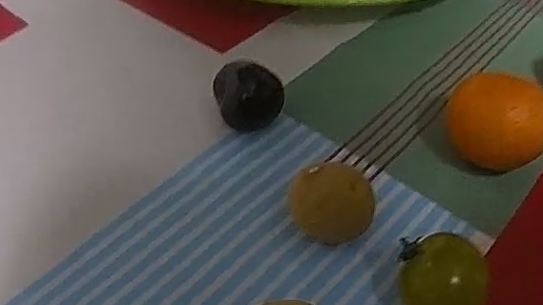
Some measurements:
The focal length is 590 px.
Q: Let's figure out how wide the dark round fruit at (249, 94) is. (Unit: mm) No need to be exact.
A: 26
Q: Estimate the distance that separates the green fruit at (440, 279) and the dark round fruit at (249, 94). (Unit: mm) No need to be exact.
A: 102
